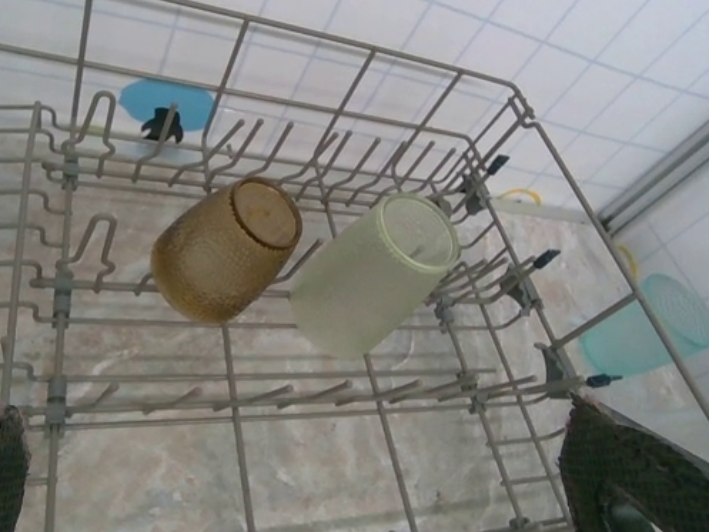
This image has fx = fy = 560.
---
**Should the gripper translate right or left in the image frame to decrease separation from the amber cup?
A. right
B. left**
B

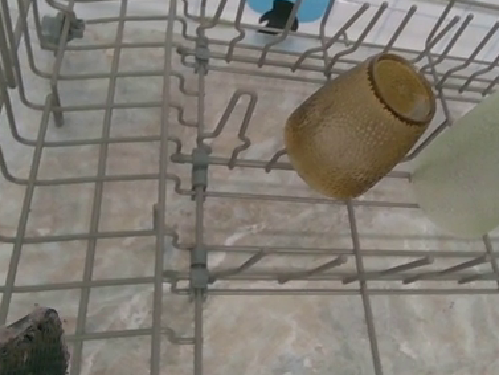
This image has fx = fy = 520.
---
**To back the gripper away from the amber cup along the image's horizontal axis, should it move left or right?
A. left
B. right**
A

